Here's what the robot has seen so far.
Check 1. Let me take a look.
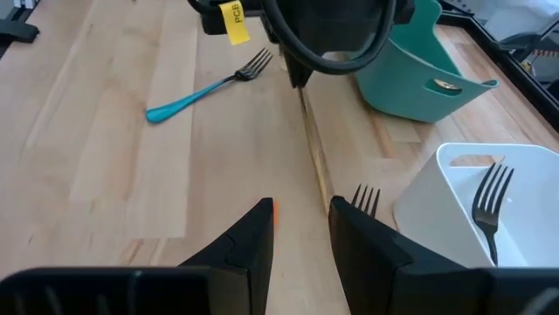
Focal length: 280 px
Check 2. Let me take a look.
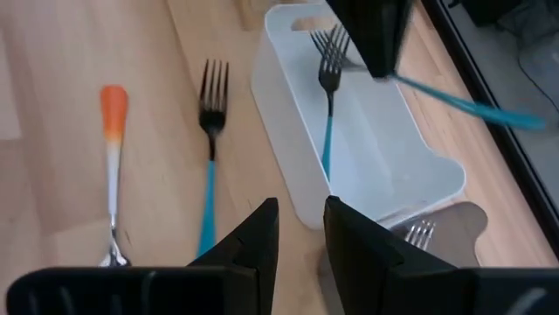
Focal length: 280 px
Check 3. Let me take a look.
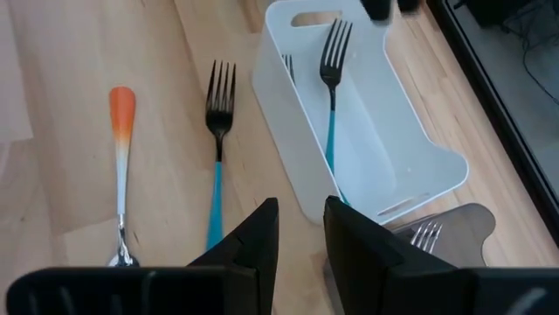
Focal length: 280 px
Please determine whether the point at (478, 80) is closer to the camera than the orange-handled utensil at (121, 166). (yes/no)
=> no
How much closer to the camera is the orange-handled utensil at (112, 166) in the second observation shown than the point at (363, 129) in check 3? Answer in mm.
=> 96 mm
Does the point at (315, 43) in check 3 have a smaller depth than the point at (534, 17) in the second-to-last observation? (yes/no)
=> yes
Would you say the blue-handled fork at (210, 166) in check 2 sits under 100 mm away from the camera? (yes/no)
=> no
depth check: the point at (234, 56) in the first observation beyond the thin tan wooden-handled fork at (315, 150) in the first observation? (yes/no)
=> yes
